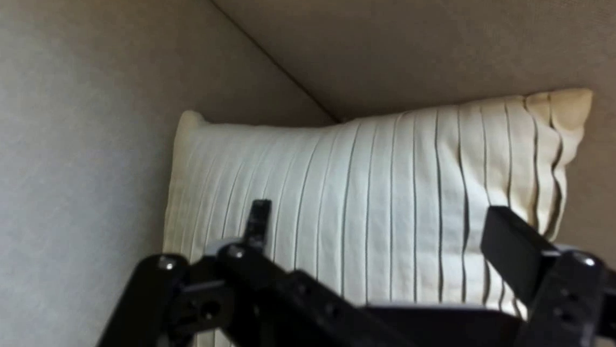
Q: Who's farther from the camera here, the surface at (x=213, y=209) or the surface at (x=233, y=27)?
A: the surface at (x=233, y=27)
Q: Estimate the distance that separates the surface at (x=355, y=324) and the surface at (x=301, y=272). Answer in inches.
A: 0.9 in
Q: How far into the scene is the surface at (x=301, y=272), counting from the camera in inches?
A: 3.9 in
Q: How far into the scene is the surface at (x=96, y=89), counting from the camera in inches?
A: 13.4 in
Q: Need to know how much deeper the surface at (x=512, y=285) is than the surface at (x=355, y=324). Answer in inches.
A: 2.4 in
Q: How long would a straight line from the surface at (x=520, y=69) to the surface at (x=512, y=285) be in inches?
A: 6.2 in
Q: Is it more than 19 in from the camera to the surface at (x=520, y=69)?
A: no
